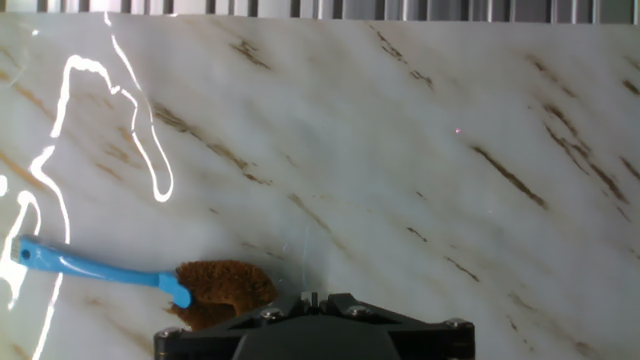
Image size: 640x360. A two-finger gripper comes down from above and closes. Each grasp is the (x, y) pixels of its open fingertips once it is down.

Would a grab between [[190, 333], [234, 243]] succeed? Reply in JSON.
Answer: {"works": true}

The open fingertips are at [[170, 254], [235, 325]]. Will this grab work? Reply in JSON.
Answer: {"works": true}

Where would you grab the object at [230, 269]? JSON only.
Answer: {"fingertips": [[148, 294], [151, 258]]}

